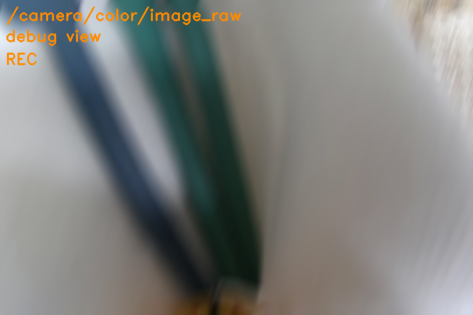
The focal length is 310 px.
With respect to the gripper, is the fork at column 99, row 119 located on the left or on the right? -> Left.
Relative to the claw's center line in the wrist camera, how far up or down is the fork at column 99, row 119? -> 6.2 cm up.
